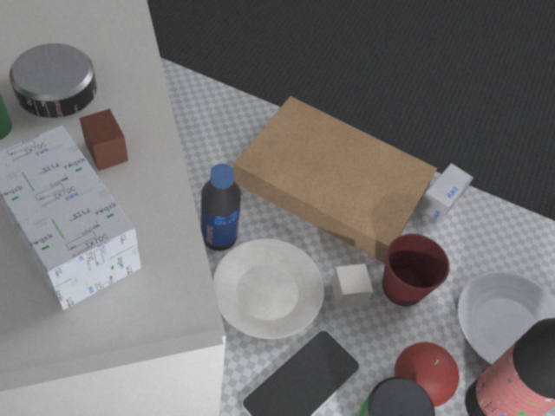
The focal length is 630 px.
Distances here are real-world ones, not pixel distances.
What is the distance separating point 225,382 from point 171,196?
283 mm

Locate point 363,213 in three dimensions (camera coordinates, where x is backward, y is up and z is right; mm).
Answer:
(-902, -8, 123)

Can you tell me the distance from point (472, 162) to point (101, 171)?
1661 mm

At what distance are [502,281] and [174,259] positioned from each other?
0.518 m

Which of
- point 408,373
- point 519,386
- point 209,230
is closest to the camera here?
point 519,386

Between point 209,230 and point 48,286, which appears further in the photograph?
point 209,230

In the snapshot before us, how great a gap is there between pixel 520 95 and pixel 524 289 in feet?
5.176

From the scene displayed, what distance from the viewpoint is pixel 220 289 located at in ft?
2.763

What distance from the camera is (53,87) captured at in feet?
2.117

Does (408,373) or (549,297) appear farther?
(549,297)

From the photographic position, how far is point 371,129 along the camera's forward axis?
2.116 metres

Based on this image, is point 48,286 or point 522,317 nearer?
point 48,286

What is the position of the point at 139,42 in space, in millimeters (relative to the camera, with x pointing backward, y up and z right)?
(-746, 195, -163)

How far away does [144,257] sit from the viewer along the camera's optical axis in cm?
58.5

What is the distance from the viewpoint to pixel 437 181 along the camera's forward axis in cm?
95.2

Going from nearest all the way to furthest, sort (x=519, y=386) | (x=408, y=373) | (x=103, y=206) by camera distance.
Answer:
1. (x=103, y=206)
2. (x=519, y=386)
3. (x=408, y=373)

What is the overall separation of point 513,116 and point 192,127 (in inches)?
61.19

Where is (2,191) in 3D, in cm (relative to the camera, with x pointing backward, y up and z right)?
(-52.9, 1.4, -23.1)

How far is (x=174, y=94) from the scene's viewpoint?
105.6 cm

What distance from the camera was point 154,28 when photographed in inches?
90.24

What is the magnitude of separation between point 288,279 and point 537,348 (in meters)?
0.344

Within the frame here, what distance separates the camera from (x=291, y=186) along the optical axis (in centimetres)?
91.6

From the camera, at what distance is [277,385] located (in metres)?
0.784
